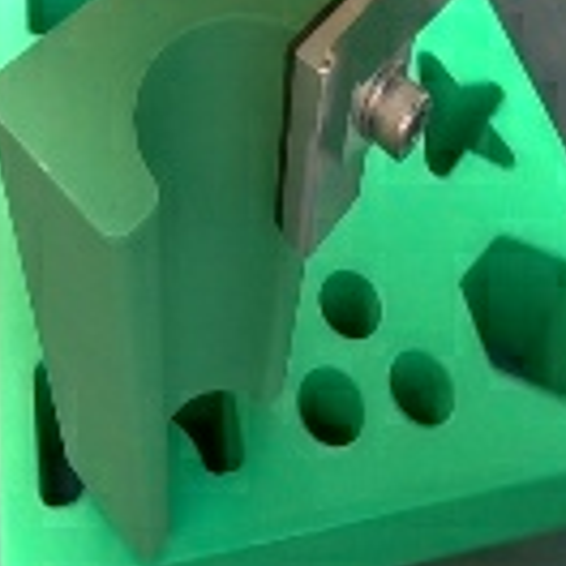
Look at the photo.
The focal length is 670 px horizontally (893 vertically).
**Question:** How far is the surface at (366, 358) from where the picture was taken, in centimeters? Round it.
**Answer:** The surface at (366, 358) sits 23 cm from the camera.

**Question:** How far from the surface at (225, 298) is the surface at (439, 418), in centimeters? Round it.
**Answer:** The Euclidean distance from the surface at (439, 418) to the surface at (225, 298) measures 10 cm.

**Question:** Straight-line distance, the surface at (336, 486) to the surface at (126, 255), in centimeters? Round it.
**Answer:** The 3D distance between the surface at (336, 486) and the surface at (126, 255) comes to 12 cm.

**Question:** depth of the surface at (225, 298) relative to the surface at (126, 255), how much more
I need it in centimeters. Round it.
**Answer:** Along the optical axis, the surface at (225, 298) lies beyond the surface at (126, 255) by 6 cm.

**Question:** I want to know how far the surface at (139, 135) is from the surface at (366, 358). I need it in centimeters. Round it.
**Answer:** The straight-line distance between the surface at (139, 135) and the surface at (366, 358) is 13 cm.

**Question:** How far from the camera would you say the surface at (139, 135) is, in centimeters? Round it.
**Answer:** Looking through the camera, the surface at (139, 135) is about 12 cm away.

